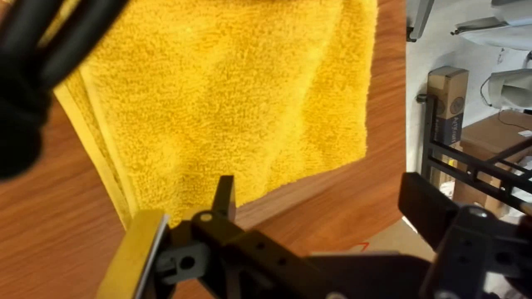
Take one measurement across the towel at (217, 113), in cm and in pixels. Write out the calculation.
True size: about 18.8 cm
Endpoints: (66, 113), (366, 113)
Apparent size = 366 - 66 = 300 px
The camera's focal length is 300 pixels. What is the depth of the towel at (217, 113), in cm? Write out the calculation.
Depth = focal length * true size / apparent size = 300 * 18.8 / 300 = 18.8 cm
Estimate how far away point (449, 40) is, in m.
1.201
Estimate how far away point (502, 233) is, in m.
0.107
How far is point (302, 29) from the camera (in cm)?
17.7
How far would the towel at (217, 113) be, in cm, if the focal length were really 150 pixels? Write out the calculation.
Depth = focal length * true size / apparent size = 150 * 18.8 / 300 = 9.4 cm
